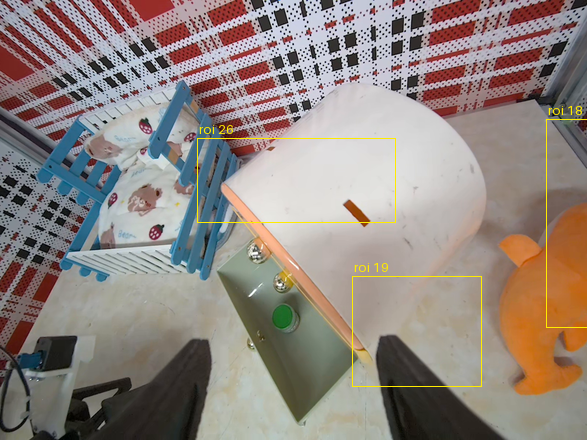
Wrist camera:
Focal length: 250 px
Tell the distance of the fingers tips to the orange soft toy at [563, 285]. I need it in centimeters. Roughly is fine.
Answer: Roughly 34 centimeters
